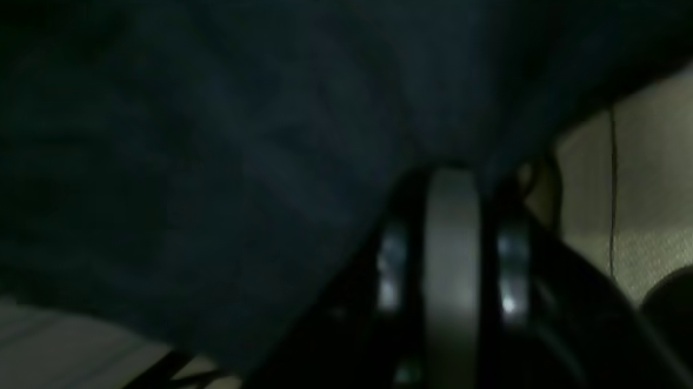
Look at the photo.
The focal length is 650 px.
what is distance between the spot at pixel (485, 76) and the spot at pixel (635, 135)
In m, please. 0.737 meters.
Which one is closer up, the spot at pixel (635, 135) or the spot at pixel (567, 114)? The spot at pixel (567, 114).
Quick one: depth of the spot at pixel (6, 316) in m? 0.252 meters.
